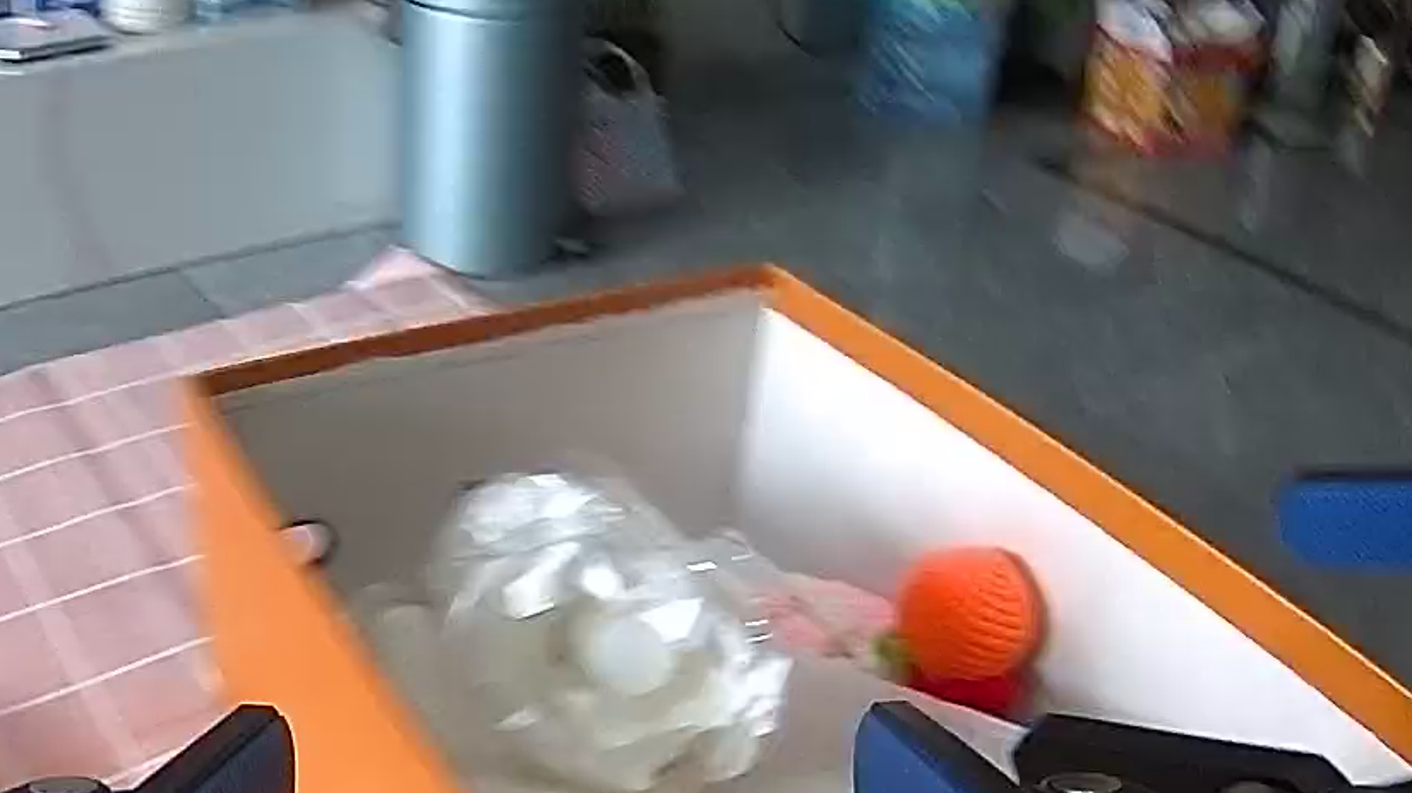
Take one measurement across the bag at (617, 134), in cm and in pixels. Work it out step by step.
True size ≈ 26.4 cm
Edges: (598, 38), (633, 209)
Size in the image = √((633 − 598)² + (209 − 38)²) = 175 px
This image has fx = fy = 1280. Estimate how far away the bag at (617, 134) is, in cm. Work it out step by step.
Depth = focal length × true size / size in the image = 1280 × 26.4 / 175 = 193.1 cm
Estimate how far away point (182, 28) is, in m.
1.56
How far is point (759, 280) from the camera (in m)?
0.43
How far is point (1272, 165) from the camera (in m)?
2.60
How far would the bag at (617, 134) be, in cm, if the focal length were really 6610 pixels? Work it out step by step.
Depth = focal length × true size / size in the image = 6610 × 26.4 / 175 = 997.2 cm
